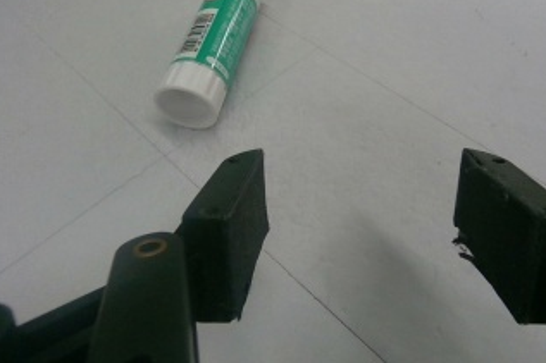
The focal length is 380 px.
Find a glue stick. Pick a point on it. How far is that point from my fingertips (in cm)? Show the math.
Where the fingertips would meet: pixel (357, 184), depth ≈ 11.2 cm
Glue stick: pixel (200, 73), depth ≈ 14.5 cm
Ahead = object depth − fingertip depth = 14.5 − 11.2 = 3.3 cm
Right of the fingertips ≈ -5.8 cm
Down from the fingertips ≈ -4.1 cm
Straight-line distance = √(ahead² + right² + down²) = √(3.3² + (-5.8)² + (-4.1)²) = 7.8 cm
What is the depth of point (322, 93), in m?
0.173
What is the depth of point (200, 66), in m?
0.146
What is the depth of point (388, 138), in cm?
16.0
